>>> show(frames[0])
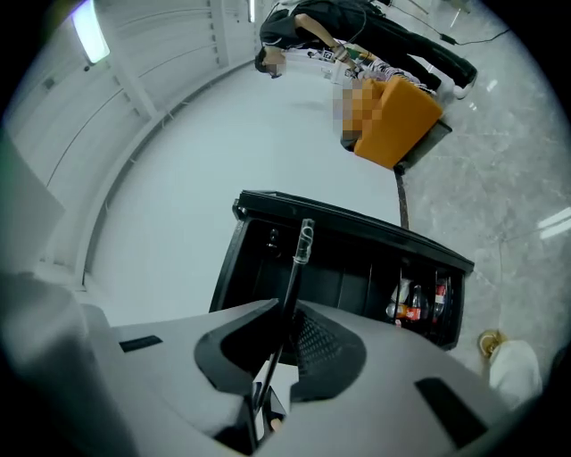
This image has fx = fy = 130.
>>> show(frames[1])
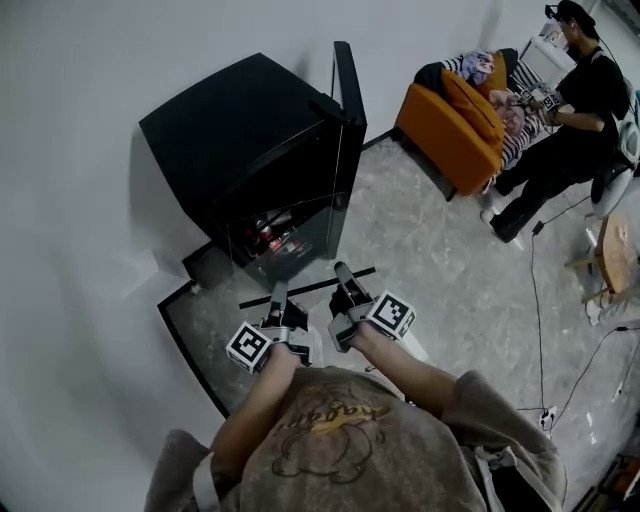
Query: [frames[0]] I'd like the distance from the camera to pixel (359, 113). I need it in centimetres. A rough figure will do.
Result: ~72 centimeters
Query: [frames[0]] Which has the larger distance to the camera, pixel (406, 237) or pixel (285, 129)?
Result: pixel (285, 129)
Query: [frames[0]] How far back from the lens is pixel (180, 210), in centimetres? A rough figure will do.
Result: ~76 centimeters
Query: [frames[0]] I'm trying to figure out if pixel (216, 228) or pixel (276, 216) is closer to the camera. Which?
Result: pixel (276, 216)
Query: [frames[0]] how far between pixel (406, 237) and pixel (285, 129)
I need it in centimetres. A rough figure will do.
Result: ~119 centimeters
